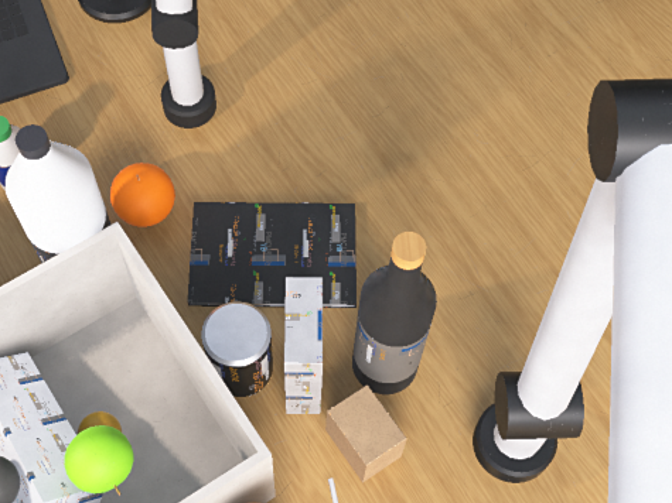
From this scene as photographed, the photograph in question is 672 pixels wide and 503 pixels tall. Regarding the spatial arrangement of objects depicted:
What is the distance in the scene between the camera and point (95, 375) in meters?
1.19

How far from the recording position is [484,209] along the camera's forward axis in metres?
1.30

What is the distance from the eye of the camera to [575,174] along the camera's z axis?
1327 mm

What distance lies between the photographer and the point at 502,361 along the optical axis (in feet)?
3.98

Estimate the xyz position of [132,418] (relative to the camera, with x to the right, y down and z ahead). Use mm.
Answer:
(-230, 189, 1163)

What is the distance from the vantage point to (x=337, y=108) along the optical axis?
53.61 inches

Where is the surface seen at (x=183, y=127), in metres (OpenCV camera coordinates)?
(-0.197, -0.160, 1.336)

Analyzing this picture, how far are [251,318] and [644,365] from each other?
553 millimetres

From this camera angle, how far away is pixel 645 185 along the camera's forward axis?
0.66 metres

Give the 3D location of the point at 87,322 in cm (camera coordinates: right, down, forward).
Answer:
(-29.2, 8.4, 120.6)

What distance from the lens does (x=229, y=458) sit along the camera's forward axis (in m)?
1.15

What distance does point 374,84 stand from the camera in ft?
4.53

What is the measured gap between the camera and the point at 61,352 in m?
1.20
